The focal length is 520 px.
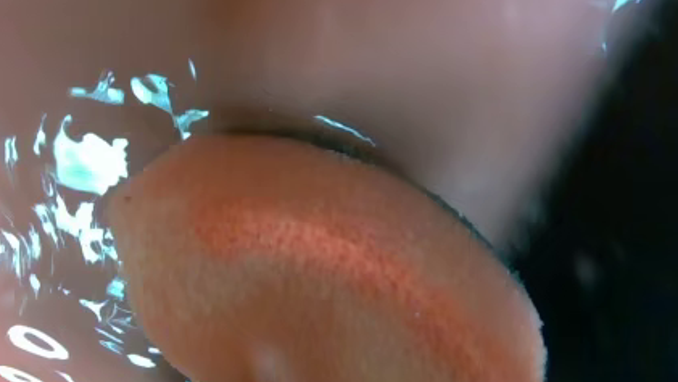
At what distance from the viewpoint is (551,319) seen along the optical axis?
0.332ft

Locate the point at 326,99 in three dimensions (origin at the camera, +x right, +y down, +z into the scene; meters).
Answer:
(-0.002, -0.013, 0.074)

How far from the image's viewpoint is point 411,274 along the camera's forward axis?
0.07 m

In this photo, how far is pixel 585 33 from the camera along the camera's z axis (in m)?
0.07

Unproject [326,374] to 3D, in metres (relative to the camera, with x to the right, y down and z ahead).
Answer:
(-0.002, 0.024, 0.069)

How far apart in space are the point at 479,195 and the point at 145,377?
0.245 ft

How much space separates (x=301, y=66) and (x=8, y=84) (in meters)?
0.04

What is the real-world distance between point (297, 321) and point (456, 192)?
0.03m

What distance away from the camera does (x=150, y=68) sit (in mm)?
69

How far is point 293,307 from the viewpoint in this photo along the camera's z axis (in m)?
0.07

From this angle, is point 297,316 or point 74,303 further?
point 74,303

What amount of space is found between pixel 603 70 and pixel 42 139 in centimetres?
8.1

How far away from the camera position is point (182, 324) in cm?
7.2

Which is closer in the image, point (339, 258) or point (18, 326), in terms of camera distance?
point (339, 258)

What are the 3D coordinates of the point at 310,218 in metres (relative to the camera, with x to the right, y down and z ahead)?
(-0.004, 0.004, 0.067)

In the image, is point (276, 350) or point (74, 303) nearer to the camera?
point (276, 350)

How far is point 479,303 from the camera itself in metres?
0.07

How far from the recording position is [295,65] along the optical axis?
71mm

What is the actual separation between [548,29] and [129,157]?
0.06 m

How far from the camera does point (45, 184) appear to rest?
79mm

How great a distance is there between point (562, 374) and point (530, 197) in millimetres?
44
